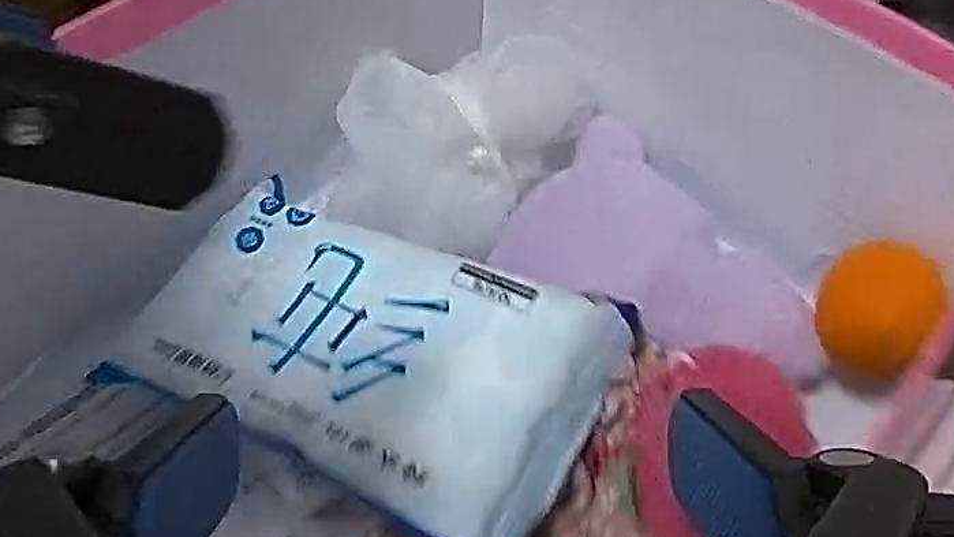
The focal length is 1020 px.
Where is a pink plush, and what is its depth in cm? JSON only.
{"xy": [608, 227], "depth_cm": 30.1}
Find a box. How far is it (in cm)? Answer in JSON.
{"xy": [812, 115], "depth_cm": 28.4}
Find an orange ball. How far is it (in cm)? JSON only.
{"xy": [880, 301], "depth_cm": 26.6}
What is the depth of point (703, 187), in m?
0.328
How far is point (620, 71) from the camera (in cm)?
33.2
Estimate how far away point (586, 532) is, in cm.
23.0
